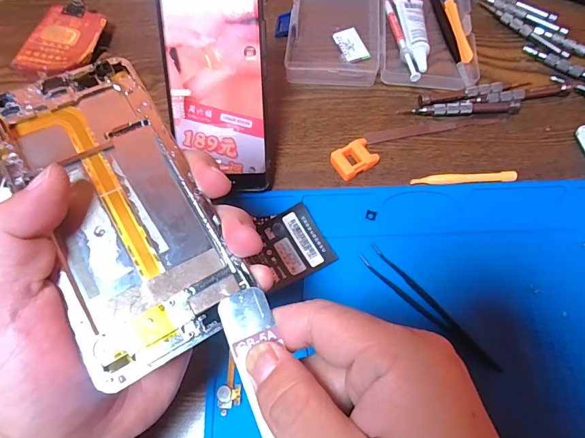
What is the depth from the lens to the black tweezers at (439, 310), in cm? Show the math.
Edges: (361, 256), (502, 371)
Physical size across the view ≈ 12.8 cm
Apparent size = sqrt((502 - 361)^2 + (371 - 256)^2) = 182 px
Focal length ≈ 390 px
Depth = focal length * physical size / apparent size = 390 * 12.8 / 182 = 27.4 cm
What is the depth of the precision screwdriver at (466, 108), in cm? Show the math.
Edges: (398, 112), (521, 105)
Physical size across the view ≈ 10.8 cm
Apparent size = sqrt((521 - 398)^2 + (112 - 105)^2) = 123 px
Depth = focal length * physical size / apparent size = 390 * 10.8 / 123 = 34.2 cm
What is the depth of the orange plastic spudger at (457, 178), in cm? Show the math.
Edges: (411, 180), (518, 176)
Physical size across the view ≈ 8.7 cm
Apparent size = sqrt((518 - 411)^2 + (180 - 176)^2) = 107 px
Depth = focal length * physical size / apparent size = 390 * 8.7 / 107 = 31.7 cm
